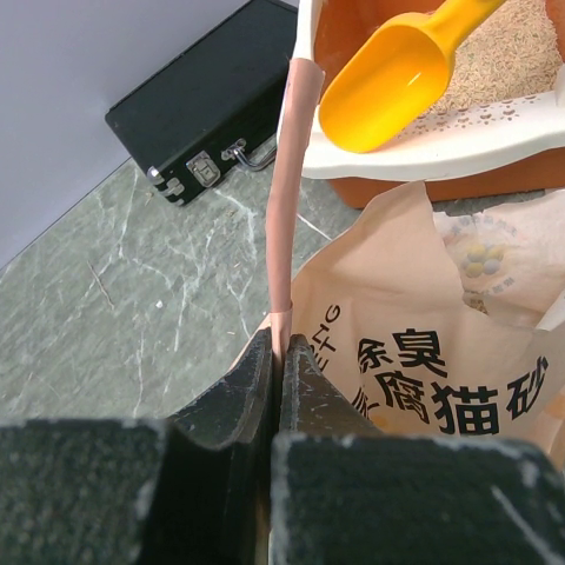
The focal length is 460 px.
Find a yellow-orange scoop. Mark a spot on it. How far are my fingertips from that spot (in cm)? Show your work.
Where the fingertips would meet: pixel (286, 340), depth ≈ 14.9 cm
Yellow-orange scoop: pixel (398, 73), depth ≈ 31.5 cm
Ahead = object depth - fingertip depth = 31.5 - 14.9 = 16.6 cm
Right of the fingertips ≈ 7.1 cm
Down from the fingertips ≈ -16.3 cm
Straight-line distance = sqrt(ahead^2 + right^2 + down^2) = sqrt(16.6^2 + 7.1^2 + (-16.3)^2) = 24.3 cm
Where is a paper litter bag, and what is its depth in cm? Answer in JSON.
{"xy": [443, 320], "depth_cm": 16.8}
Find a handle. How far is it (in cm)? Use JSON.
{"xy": [453, 22], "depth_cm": 26.4}
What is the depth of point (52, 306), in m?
0.584
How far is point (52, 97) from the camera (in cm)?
60.4
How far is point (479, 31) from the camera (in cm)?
54.0
